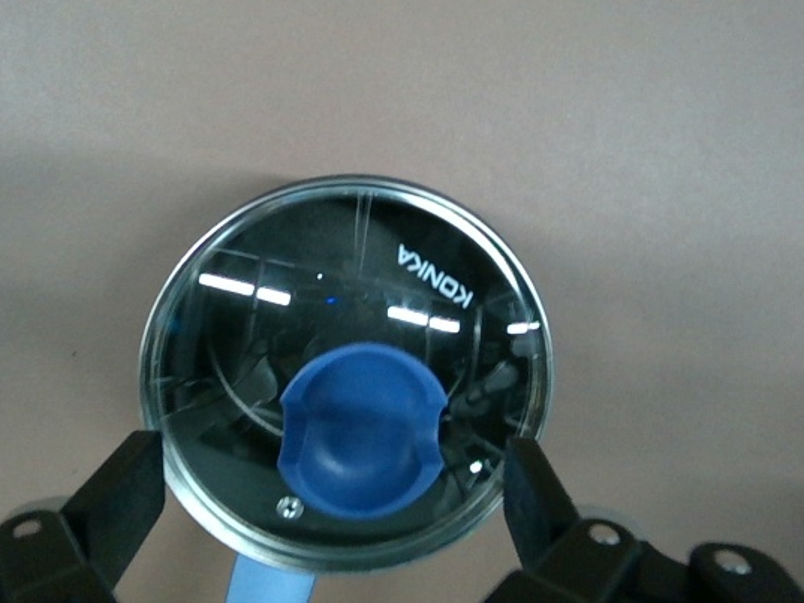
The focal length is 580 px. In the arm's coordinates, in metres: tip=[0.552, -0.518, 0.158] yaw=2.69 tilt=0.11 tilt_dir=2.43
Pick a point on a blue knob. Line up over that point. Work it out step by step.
Blue knob: at (361, 430)
Going straight down, the gripper lands at: (332, 440)
Offset right in the image ≈ 0.009 m
Offset up in the image ≈ 0.003 m
Image right, in the arm's axes = (cos(yaw), sin(yaw)) = (cos(2.69), sin(2.69)) = (-0.900, 0.436)
Image up, in the arm's axes = (-sin(yaw), cos(yaw)) = (-0.436, -0.900)
Move = offset right · image right + offset up · image up = 0.009 · (-0.900, 0.436) + 0.003 · (-0.436, -0.900) = (-0.009, 0.001) m
Target = tip + move = (0.552, -0.518) + (-0.009, 0.001) = (0.543, -0.517) m
Distance to move = √((-0.009)² + 0.001²) = 0.009 m
Already lined up (within 0.02 m)? 0.009 < 0.02, so yes
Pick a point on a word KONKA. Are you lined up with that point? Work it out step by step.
Word KONKA: at (436, 279)
Going straight down, the gripper lands at: (332, 440)
Offset right in the image ≈ 0.044 m
Offset up in the image ≈ 0.042 m
Image right, in the arm's axes = (cos(yaw), sin(yaw)) = (cos(2.69), sin(2.69)) = (-0.900, 0.436)
Image up, in the arm's axes = (-sin(yaw), cos(yaw)) = (-0.436, -0.900)
Move = offset right · image right + offset up · image up = 0.044 · (-0.900, 0.436) + 0.042 · (-0.436, -0.900) = (-0.058, -0.019) m
Target = tip + move = (0.552, -0.518) + (-0.058, -0.019) = (0.494, -0.537) m
Distance to move = √((-0.058)² + (-0.019)²) = 0.061 m
Lined up (within 0.02 m)? 0.061 ≥ 0.02, so no
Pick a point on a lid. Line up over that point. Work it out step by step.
Lid: at (346, 394)
Going straight down, the gripper lands at: (332, 440)
Offset right in the image ≈ 0.005 m
Offset up in the image ≈ 0.015 m
Image right, in the arm's axes = (cos(yaw), sin(yaw)) = (cos(2.69), sin(2.69)) = (-0.900, 0.436)
Image up, in the arm's axes = (-sin(yaw), cos(yaw)) = (-0.436, -0.900)
Move = offset right · image right + offset up · image up = 0.005 · (-0.900, 0.436) + 0.015 · (-0.436, -0.900) = (-0.011, -0.011) m
Target = tip + move = (0.552, -0.518) + (-0.011, -0.011) = (0.541, -0.529) m
Distance to move = √((-0.011)² + (-0.011)²) = 0.016 m
Already lined up (within 0.02 m)? 0.016 < 0.02, so yes
